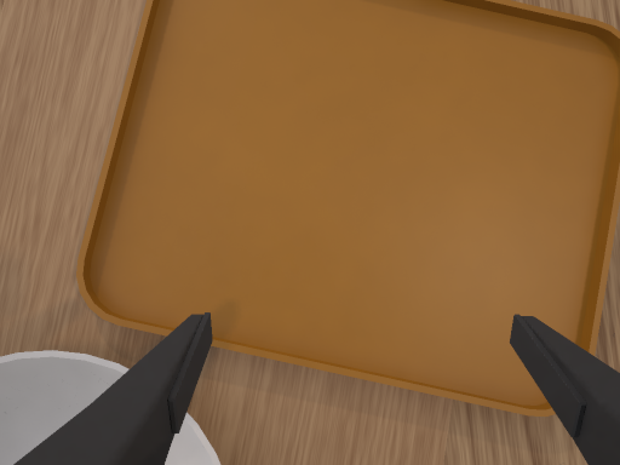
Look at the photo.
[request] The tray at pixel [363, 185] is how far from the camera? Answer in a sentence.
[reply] Its depth is about 274 mm.
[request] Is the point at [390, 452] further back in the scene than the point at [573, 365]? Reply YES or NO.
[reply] YES
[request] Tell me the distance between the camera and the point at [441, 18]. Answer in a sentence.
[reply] It's 285 mm away.
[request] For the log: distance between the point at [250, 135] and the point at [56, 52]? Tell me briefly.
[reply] 121 mm
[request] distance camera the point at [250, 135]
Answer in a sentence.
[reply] It's 275 mm away.
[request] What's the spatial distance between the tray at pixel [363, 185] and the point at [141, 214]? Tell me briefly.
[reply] About 125 mm, straight-line.
